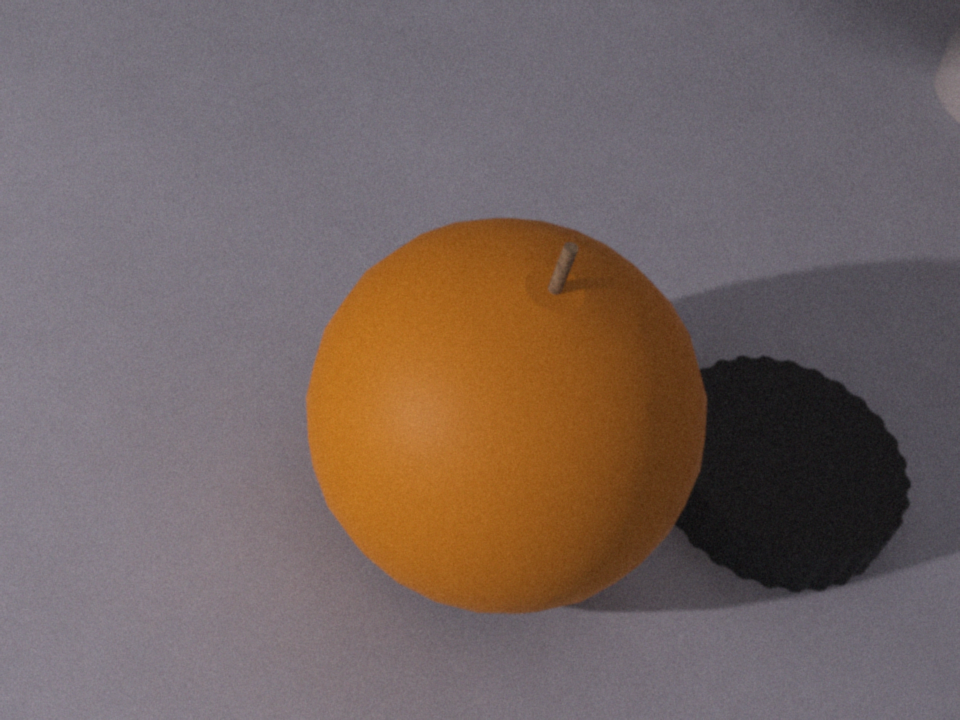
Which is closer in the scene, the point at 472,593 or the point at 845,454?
the point at 472,593

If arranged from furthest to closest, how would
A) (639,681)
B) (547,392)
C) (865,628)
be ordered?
(865,628), (639,681), (547,392)

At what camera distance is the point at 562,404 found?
248 mm

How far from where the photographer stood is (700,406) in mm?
270

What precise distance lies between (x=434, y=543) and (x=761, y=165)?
193 millimetres

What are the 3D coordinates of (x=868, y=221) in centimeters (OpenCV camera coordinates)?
(10.3, -3.7, 40.2)

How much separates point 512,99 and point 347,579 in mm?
160

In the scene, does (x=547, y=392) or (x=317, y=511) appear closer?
(x=547, y=392)

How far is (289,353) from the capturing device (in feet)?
1.066

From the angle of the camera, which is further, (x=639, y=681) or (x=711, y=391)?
(x=711, y=391)

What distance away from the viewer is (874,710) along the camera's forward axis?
300mm

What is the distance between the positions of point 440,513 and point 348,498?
0.066ft

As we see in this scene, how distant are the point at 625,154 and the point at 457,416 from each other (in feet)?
0.551

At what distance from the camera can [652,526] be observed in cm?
26.3

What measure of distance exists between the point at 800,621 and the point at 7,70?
0.223 meters

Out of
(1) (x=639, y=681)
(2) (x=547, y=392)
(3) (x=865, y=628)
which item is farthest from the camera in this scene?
(3) (x=865, y=628)

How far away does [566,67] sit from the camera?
41.6 cm

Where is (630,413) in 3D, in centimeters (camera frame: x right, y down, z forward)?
(2.5, 0.9, 25.2)

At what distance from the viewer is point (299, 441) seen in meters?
0.310

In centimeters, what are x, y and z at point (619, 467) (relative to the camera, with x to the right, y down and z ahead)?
(2.3, 1.8, 25.1)

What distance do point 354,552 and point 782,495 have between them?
0.294 feet

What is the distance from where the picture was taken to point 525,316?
9.95 inches

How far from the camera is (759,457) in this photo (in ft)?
1.048
